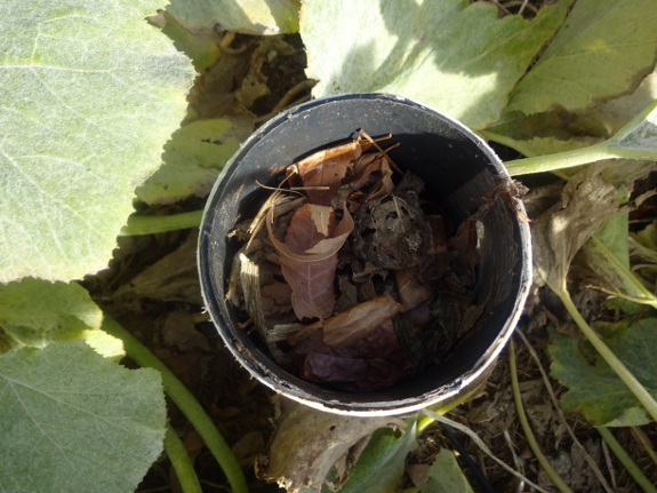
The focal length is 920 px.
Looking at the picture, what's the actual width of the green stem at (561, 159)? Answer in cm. 0.9 cm.
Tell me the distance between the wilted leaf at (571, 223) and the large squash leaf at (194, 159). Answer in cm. 23.8 cm.
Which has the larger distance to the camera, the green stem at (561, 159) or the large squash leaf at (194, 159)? The large squash leaf.
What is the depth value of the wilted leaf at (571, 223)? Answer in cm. 55.7 cm.
